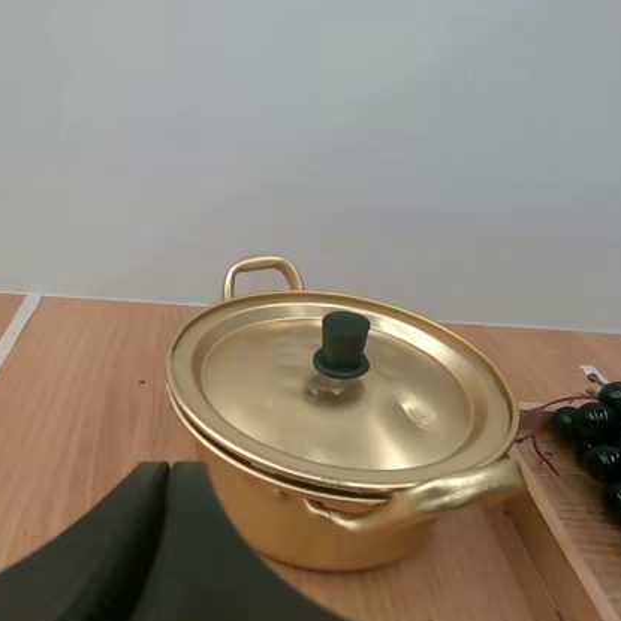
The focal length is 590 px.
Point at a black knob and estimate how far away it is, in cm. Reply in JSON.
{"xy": [343, 346], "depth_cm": 27.4}
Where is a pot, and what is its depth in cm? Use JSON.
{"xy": [344, 436], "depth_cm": 24.7}
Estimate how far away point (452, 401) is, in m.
0.280
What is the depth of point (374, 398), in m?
0.268
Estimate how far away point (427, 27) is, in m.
0.386
